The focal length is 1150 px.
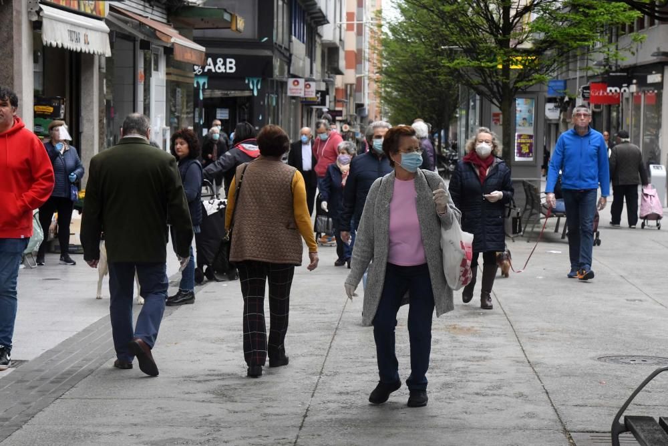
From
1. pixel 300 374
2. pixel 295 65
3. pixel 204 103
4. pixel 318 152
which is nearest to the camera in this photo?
pixel 300 374

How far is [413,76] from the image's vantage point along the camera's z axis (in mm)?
57938

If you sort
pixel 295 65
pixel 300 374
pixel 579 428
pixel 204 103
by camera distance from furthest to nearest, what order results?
pixel 295 65 > pixel 204 103 > pixel 300 374 > pixel 579 428

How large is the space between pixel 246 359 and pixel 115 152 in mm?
1606

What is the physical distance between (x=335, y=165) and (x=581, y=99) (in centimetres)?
3656

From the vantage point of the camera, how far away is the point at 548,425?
241 inches

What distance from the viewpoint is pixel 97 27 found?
16.6 metres

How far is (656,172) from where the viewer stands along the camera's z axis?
85.5 ft

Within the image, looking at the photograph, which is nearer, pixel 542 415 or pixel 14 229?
pixel 542 415

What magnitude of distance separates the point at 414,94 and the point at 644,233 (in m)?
43.2

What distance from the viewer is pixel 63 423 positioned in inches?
243

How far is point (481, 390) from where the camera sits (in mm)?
7078

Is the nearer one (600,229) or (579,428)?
(579,428)

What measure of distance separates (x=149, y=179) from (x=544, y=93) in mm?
17781

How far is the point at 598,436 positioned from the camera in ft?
19.3

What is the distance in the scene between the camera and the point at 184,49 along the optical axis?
2130cm

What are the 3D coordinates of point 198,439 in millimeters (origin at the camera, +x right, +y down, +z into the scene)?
(-684, 1095, 5840)

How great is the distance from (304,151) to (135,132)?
1144 cm

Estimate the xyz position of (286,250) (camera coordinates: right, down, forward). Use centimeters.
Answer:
(-31, 18, 766)

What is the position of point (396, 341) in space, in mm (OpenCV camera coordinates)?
(479, 907, 8859)

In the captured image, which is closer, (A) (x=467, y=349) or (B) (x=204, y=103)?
(A) (x=467, y=349)

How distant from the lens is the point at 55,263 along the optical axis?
14.2 meters

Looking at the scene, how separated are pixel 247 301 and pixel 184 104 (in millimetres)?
20411
